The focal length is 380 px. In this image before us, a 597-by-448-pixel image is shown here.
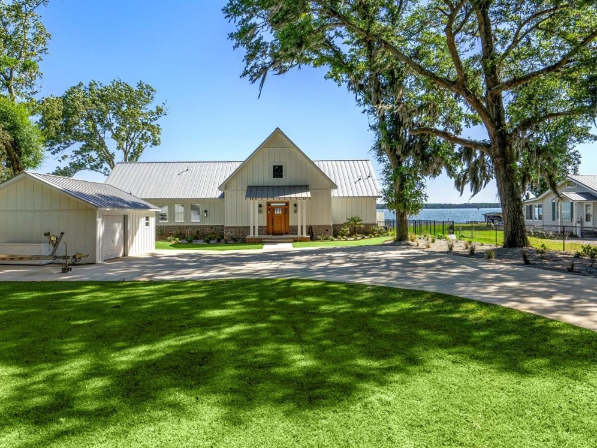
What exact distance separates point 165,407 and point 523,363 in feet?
13.2

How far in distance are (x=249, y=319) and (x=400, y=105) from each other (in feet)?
47.2

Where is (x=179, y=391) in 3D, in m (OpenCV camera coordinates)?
(-1.23, 1.72, 3.92)

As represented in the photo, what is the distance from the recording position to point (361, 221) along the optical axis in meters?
27.0

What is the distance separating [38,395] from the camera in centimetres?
382

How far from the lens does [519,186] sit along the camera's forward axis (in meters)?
17.9

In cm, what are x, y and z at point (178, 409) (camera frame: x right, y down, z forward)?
(-113, 174, 356)

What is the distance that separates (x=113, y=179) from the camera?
29558 mm

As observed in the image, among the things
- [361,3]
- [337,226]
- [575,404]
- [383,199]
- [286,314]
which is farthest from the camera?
[337,226]

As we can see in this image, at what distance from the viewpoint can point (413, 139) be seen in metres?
18.8

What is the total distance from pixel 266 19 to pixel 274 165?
12.5 meters

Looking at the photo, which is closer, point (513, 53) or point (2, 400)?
point (2, 400)

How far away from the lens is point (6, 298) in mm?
8249

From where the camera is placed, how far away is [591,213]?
28.3 m

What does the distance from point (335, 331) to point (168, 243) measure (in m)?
20.1

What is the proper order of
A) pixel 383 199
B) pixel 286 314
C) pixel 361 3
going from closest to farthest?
pixel 286 314 < pixel 361 3 < pixel 383 199

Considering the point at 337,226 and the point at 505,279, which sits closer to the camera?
the point at 505,279

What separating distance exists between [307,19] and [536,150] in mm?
10361

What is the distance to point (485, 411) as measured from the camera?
3.59m

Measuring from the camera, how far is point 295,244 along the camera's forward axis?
21885 millimetres

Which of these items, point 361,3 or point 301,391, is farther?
point 361,3

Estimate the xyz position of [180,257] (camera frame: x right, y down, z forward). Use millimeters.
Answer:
(-5132, 1459, 16458)

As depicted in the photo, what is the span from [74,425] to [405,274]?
867cm
